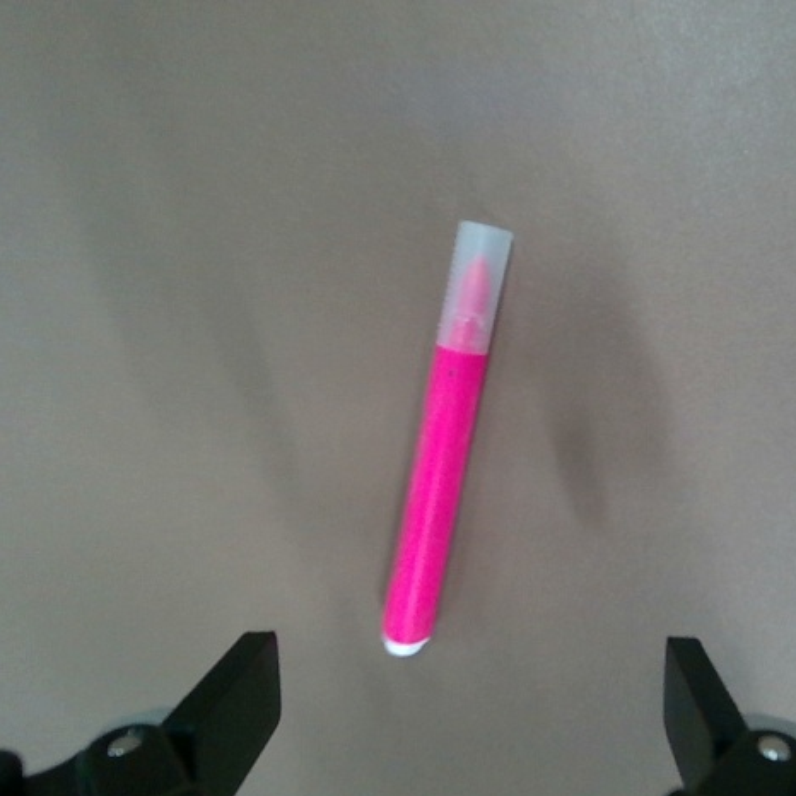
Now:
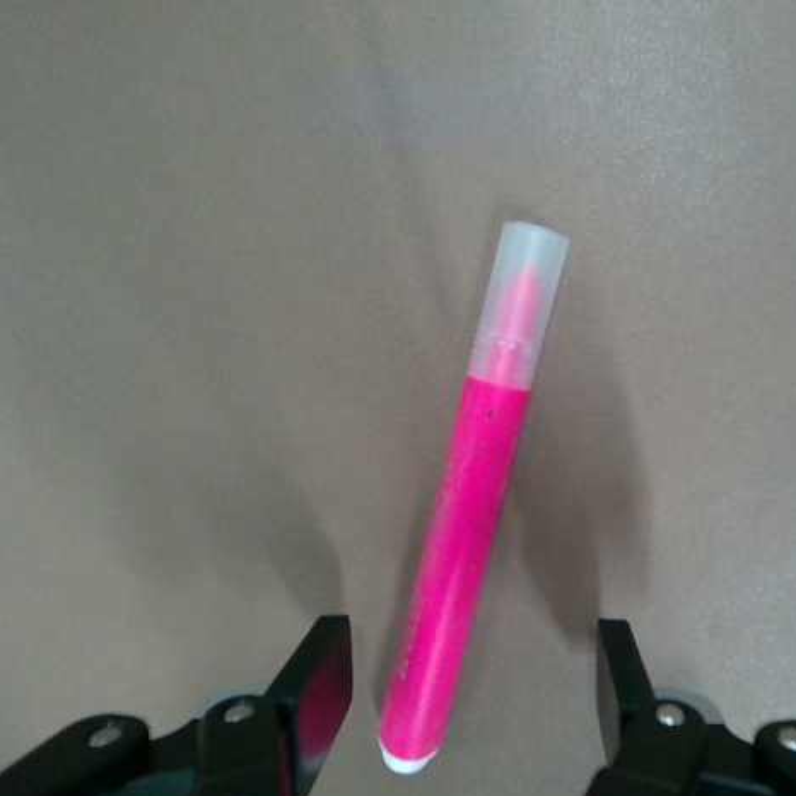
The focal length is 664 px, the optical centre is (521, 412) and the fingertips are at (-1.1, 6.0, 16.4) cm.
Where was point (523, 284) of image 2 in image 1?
[475, 271]
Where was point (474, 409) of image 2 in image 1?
[441, 370]
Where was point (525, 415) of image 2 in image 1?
[483, 373]
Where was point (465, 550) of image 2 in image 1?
[439, 483]
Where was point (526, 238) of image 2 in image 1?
[476, 234]
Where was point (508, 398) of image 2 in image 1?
[466, 362]
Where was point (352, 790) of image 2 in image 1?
[355, 678]
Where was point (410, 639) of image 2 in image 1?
[401, 552]
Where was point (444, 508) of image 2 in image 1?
[422, 448]
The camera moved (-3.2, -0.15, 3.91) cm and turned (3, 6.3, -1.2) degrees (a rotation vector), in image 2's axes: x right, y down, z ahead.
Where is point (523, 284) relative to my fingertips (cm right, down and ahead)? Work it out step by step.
Match in image 1: (475, 271)
Lens distortion: small
Without the rotation = (475, 271) rotated by (-3, -6.3, 1.2) degrees = (404, 304)
Parallax in x = 404 − 523 = -119 px
Pixels from centre = 404 − 521 = -117 px
Depth = (focal length × move right − pixels from centre × move ahead) / parallax = (664 × (-3.2) − (-117) × 3.91) / (-119) = (-2124.8 − (-457.47)) / (-119) = -1667.33 / (-119) = 14.0 cm
Right of the camera = (x − centre x) × depth / focal length = (523 − 521) × 14.0 / 664 = 0.0 cm
Down from the camera = (y − centre y) × depth / focal length = (284 − 412) × 14.0 / 664 = -2.7 cm
From the fingertips = (right, down, depth) − fingertips = (0.0, -2.7, 14.0) − (-1.1, 6.0, 16.4) = (1.1, -8.7, -2.4) cm
Between the fingers? no
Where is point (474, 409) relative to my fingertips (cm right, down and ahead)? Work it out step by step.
Match in image 1: (441, 370)
Lens distortion: small
Without the rotation = (441, 370) rotated by (-3, -6.3, 1.2) degrees = (366, 402)
Parallax in x = 366 − 474 = -108 px
Pixels from centre = 366 − 521 = -155 px
Depth = (focal length × move right − pixels from centre × move ahead) / parallax = (664 × (-3.2) − (-155) × 3.91) / (-108) = (-2124.8 − (-606.05)) / (-108) = -1518.75 / (-108) = 14.1 cm
Right of the camera = (x − centre x) × depth / focal length = (474 − 521) × 14.1 / 664 = -1.0 cm
Down from the camera = (y − centre y) × depth / focal length = (409 − 412) × 14.1 / 664 = -0.1 cm
From the fingertips = (right, down, depth) − fingertips = (-1.0, -0.1, 14.1) − (-1.1, 6.0, 16.4) = (0.1, -6.1, -2.3) cm
Between the fingers? no
